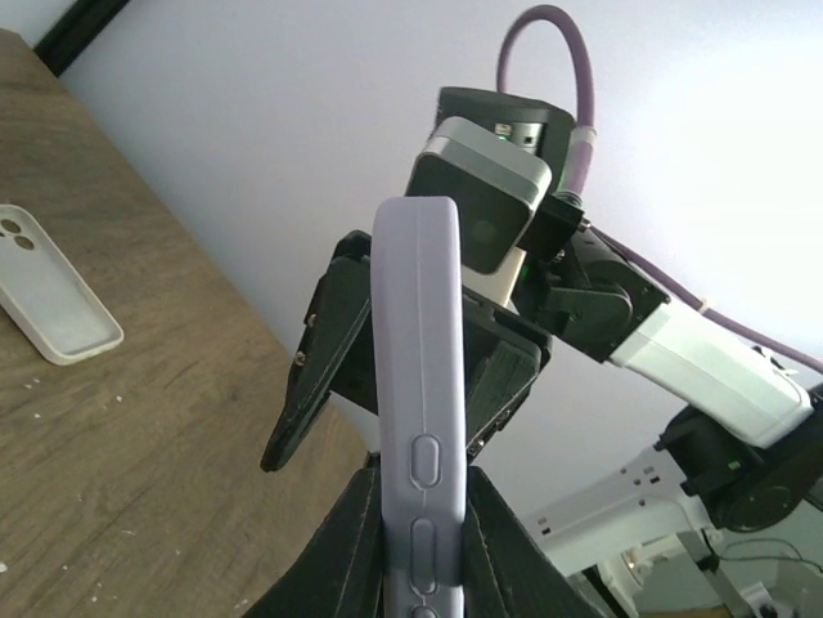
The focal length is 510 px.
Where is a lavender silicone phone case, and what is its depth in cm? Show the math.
Pixel: (418, 374)
Opposite edges: (379, 408), (465, 406)
Apparent size = √((465 − 379)² + (408 − 406)²) = 86 px
Real size ≈ 1.3 cm
Distance = focal length × real size / apparent size = 510 × 1.3 / 86 = 7.7 cm
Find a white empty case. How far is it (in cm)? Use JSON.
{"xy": [58, 303], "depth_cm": 42.5}
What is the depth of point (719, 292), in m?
0.686
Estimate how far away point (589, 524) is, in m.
0.437
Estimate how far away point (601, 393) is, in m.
0.741
